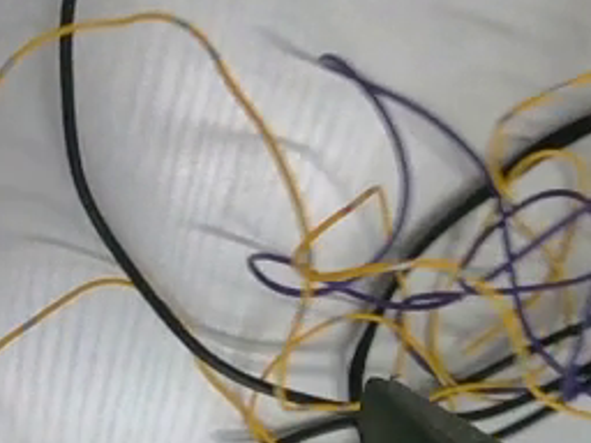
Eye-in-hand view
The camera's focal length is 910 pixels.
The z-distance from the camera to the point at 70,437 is 23.9 cm.
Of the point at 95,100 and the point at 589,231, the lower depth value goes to the point at 95,100.
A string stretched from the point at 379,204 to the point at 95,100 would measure 8.2 cm.
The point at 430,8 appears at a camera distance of 24.6 cm.
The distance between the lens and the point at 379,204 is 25.4 cm.
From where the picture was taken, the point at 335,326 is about 25.8 cm away.
